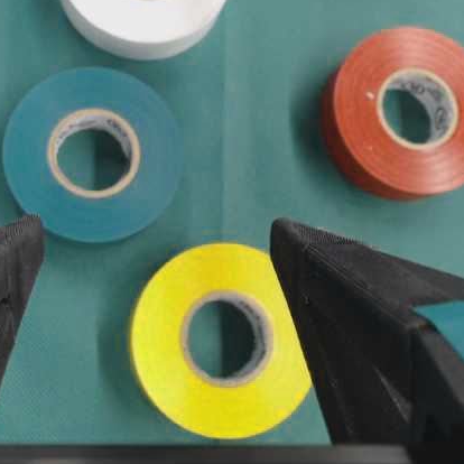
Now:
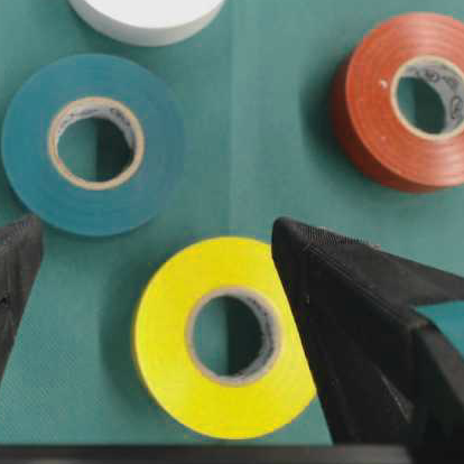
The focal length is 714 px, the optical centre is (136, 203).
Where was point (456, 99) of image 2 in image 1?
[440, 110]
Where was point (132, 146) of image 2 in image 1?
[129, 155]
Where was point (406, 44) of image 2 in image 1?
[391, 57]
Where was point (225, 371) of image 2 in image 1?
[219, 373]
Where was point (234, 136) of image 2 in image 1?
[227, 146]
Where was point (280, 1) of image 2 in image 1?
[271, 17]
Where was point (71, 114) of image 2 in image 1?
[70, 125]
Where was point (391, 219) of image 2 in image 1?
[379, 225]
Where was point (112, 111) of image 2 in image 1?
[109, 122]
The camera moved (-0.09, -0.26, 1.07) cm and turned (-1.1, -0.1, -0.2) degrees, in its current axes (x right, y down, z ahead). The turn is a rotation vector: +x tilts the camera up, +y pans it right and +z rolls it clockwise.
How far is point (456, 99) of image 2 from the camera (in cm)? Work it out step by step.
Match in image 1: (440, 110)
Lens distortion: small
Without the rotation = (440, 110) rotated by (1.1, 0.1, 0.2) degrees = (443, 97)
Shift in x = 443 - 456 = -13 px
Pixels from centre = 443 - 136 = 307 px
Depth = (focal length × move right - pixels from centre × move ahead) / shift = (714 × (-0.09) - 307 × 1.07) / (-13) = (-64.26 - 328.49) / (-13) = -392.75 / (-13) = 30.2 cm
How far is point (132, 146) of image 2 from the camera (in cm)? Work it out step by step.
Match in image 1: (129, 155)
Lens distortion: small
Without the rotation = (129, 155) rotated by (1.1, 0.1, 0.2) degrees = (130, 141)
Shift in y = 141 - 146 = -5 px, too small to triangulate
Depth ≈ 28.4 cm
